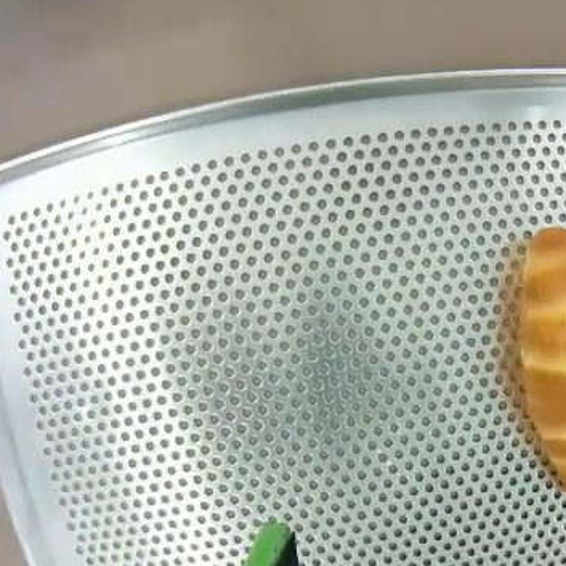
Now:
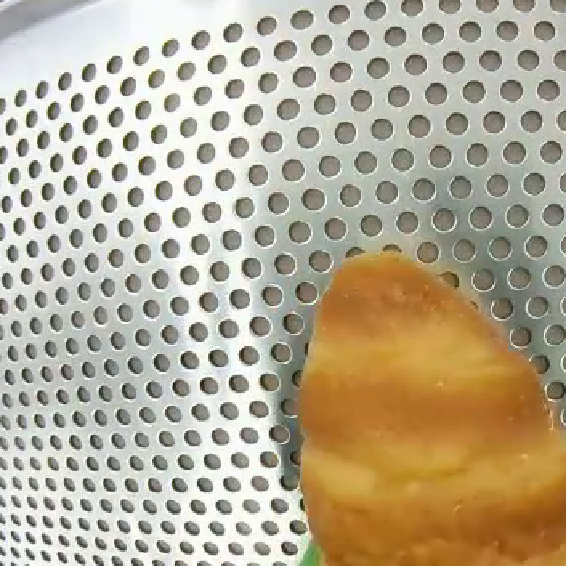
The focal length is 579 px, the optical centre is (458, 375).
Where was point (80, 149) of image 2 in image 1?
[396, 179]
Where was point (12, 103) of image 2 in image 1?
[343, 147]
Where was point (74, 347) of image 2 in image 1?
[386, 288]
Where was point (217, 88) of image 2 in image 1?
[477, 157]
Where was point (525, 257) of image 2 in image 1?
out of view
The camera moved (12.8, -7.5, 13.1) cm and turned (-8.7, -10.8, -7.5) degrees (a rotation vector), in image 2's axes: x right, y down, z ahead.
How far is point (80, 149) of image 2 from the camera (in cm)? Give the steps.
Same point in image 1: (396, 179)
Lens distortion: too large to triangulate
Depth ≈ 11.6 cm
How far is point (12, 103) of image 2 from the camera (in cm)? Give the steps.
Same point in image 1: (343, 147)
Lens distortion: too large to triangulate
Depth ≈ 10.8 cm
